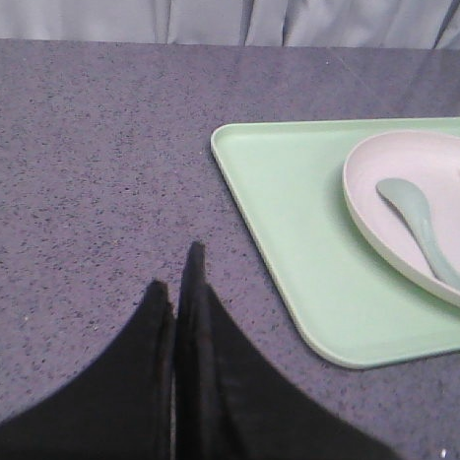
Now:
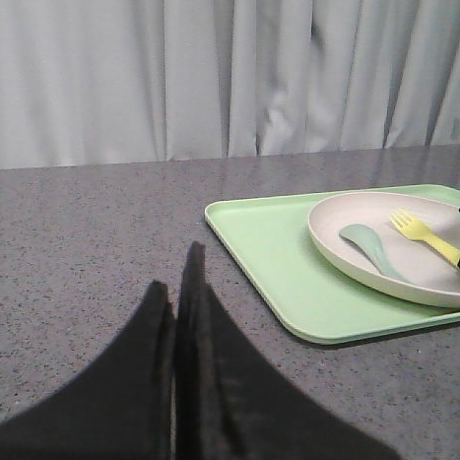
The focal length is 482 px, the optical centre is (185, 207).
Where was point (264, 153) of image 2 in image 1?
[291, 43]
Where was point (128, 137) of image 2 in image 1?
[120, 8]
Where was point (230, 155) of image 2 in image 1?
[249, 42]
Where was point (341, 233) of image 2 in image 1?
[380, 190]
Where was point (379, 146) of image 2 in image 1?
[430, 46]
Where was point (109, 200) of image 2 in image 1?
[91, 103]
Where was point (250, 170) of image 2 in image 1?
[271, 70]
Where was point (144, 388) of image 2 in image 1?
on the gripper
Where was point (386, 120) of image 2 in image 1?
[445, 12]
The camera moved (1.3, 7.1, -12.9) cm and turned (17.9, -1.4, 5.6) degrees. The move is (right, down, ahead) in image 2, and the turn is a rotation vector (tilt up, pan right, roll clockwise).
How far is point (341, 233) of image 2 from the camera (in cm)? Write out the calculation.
In image 1: (380, 190)
Lens distortion: small
With the camera's turn undone = (380, 190) rotated by (-17.9, 1.4, -5.6) degrees = (405, 324)
Shift in y = 324 - 233 = 91 px
Pixels from centre = 324 - 207 = 117 px
Depth = (focal length · move down - pixels from centre · move ahead) / shift = (482 · 7.1 - 117 · (-12.9)) / 91 = (3422.2 - (-1509.3)) / 91 = 4931.5 / 91 = 54.2 cm
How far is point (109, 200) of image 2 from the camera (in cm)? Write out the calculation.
In image 1: (91, 103)
Lens distortion: small
With the camera's turn undone = (91, 103) rotated by (-17.9, 1.4, -5.6) degrees = (102, 264)
Shift in y = 264 - 200 = 64 px
Pixels from centre = 264 - 207 = 57 px
Depth = (focal length · move down - pixels from centre · move ahead) / shift = (482 · 7.1 - 57 · (-12.9)) / 64 = (3422.2 - (-735.3)) / 64 = 4157.5 / 64 = 65.0 cm
